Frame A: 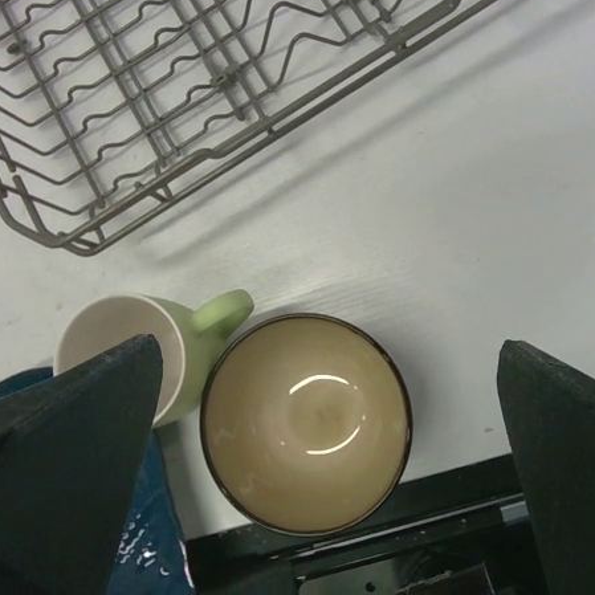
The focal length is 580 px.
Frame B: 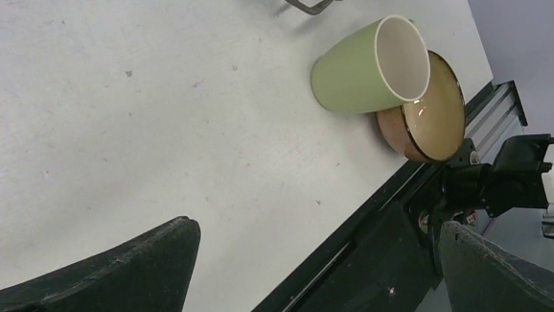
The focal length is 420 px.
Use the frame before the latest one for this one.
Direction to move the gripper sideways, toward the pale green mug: left.
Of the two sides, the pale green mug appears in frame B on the right.
